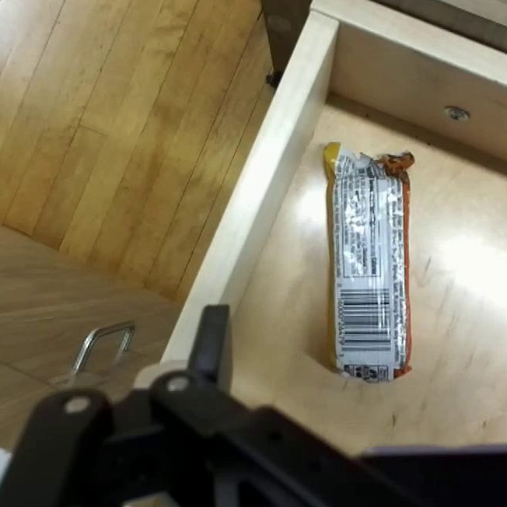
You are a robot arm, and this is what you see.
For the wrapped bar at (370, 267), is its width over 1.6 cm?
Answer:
yes
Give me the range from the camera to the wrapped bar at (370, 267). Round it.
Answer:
11 in
